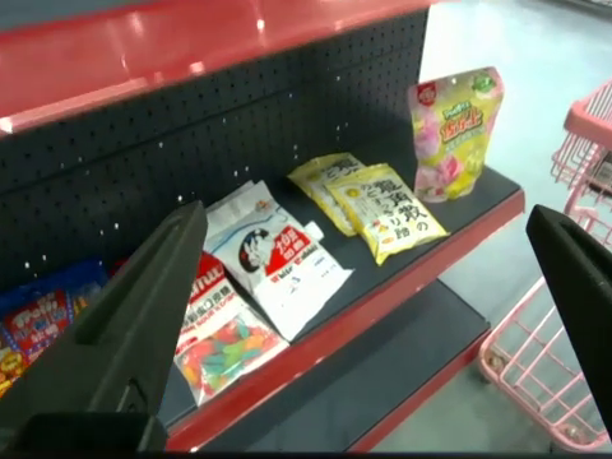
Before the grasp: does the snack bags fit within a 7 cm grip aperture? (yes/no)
No
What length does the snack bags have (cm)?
About 21.9 cm
